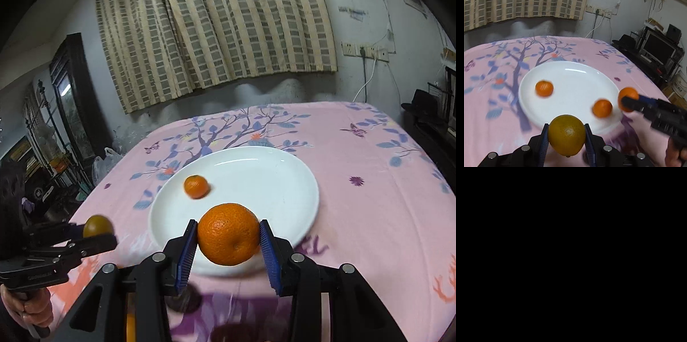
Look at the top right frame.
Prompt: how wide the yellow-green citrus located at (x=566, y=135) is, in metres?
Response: 0.041 meters

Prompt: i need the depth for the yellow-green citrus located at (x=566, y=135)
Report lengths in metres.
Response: 0.102 meters

